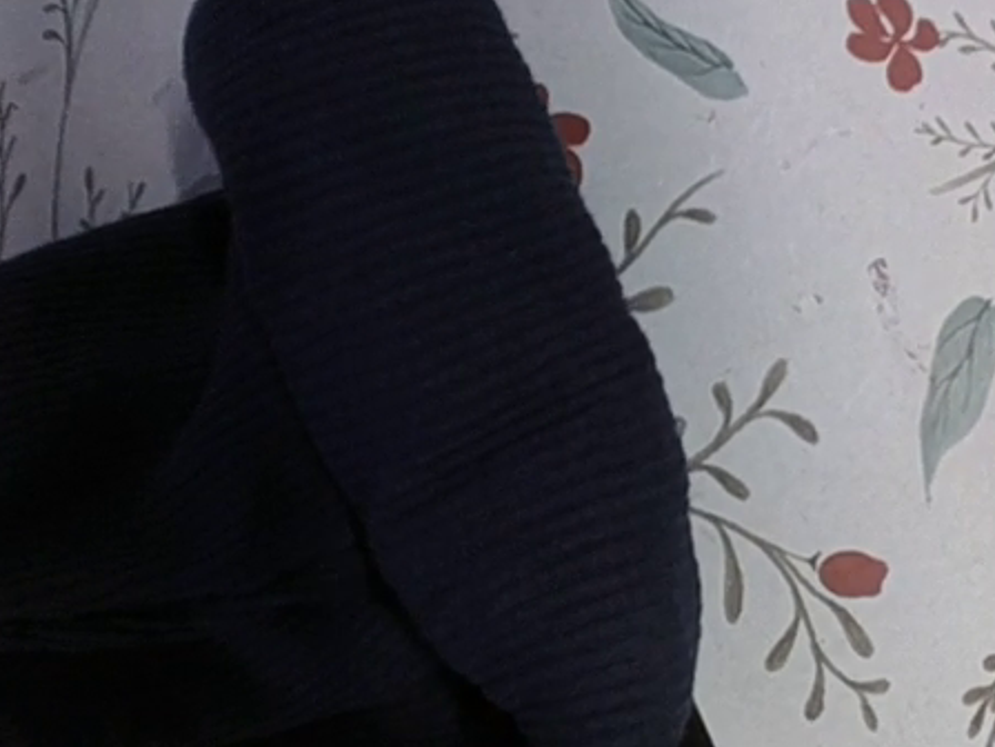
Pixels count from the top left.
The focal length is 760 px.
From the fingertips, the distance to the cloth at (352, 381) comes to 0.055 m.
